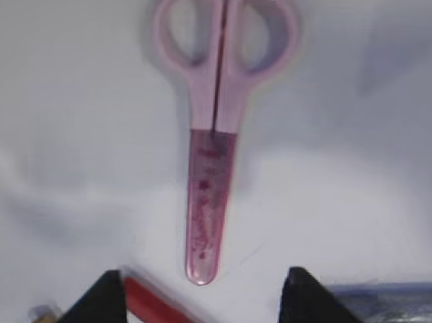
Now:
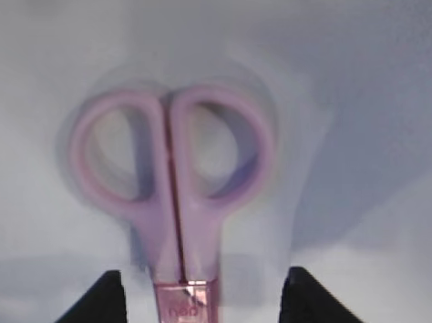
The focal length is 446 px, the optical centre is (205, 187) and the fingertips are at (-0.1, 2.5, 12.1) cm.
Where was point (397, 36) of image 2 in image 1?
out of view
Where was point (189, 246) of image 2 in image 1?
[222, 104]
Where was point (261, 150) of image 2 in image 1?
[287, 40]
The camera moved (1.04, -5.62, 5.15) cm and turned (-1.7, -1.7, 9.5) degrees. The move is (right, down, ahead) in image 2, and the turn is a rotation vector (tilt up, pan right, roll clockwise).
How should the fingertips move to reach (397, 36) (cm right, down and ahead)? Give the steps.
Match in image 1: out of view, so can't triangulate
Estimated depth: about 10.7 cm
Right of the camera = (x - centre x) * depth / focal length = (397 - 205) * 10.7 / 446 = 4.6 cm
Down from the camera = (y - centre y) * depth / focal length = (36 - 187) * 10.7 / 446 = -3.6 cm
From the fingertips = (right, down, depth) - fingertips = (4.6, -3.6, 10.7) - (-0.1, 2.5, 12.1) = (4.7, -6.1, -1.4) cm
Between the fingers? no
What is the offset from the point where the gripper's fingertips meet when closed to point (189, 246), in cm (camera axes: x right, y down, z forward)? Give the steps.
Match in image 1: (222, 104)
Lens distortion: small
Without the rotation = (222, 104) rotated by (1.7, 1.7, -9.5) degrees = (220, 87)
Shift in y = 87 - 246 = -159 px
Pixels from centre = 87 - 187 = -100 px
Depth = (focal length * move down - pixels from centre * move ahead) / shift = (446 * (-5.62) - (-100) * 5.15) / (-159) = (-2506.52 - (-515)) / (-159) = -1991.52 / (-159) = 12.5 cm
Right of the camera = (x - centre x) * depth / focal length = (189 - 205) * 12.5 / 446 = -0.4 cm
Down from the camera = (y - centre y) * depth / focal length = (246 - 187) * 12.5 / 446 = 1.7 cm
From the fingertips = (right, down, depth) - fingertips = (-0.4, 1.7, 12.5) - (-0.1, 2.5, 12.1) = (-0.3, -0.8, 0.4) cm
Between the fingers? maybe
